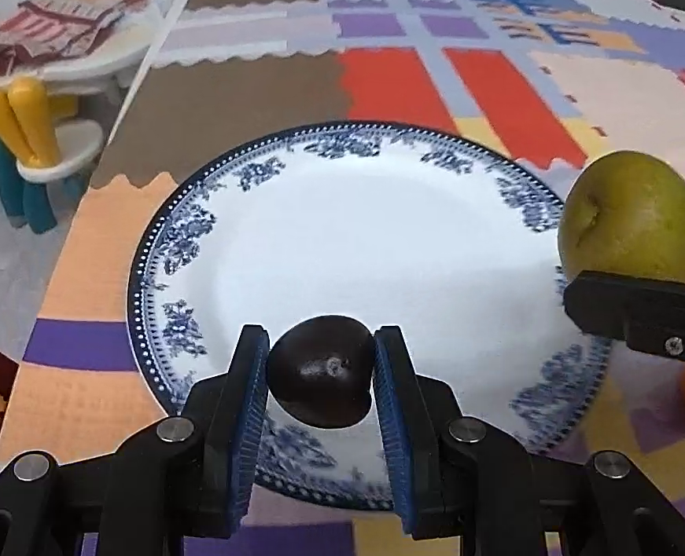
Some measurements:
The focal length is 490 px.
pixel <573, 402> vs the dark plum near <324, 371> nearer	dark plum near <324, 371>
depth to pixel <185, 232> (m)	0.224
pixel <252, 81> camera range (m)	0.348
